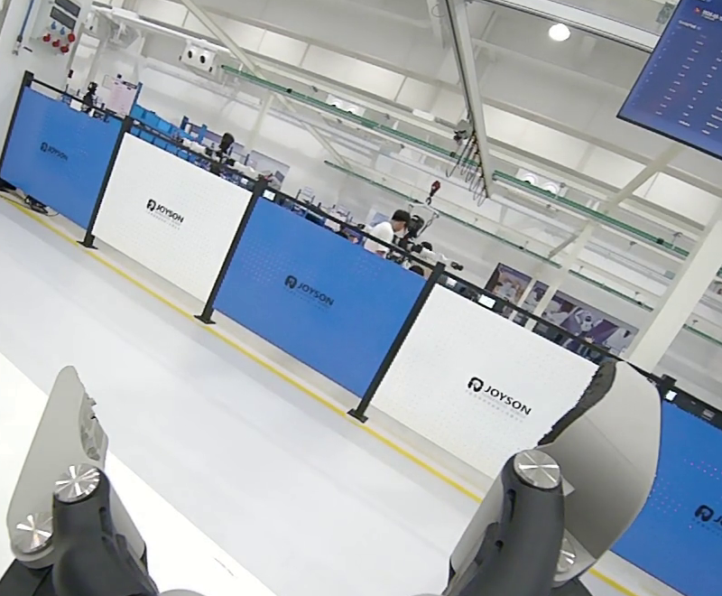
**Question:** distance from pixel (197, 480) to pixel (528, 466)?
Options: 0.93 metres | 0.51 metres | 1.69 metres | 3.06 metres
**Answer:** 1.69 metres

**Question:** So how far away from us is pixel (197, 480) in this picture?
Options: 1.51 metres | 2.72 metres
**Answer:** 1.51 metres

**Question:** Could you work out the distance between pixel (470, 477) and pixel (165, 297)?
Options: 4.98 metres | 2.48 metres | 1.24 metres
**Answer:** 2.48 metres

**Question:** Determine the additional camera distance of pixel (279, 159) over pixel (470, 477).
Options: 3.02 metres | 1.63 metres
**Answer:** 3.02 metres

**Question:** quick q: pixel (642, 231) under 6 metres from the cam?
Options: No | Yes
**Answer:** Yes

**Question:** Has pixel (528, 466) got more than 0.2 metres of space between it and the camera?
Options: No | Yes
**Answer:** No

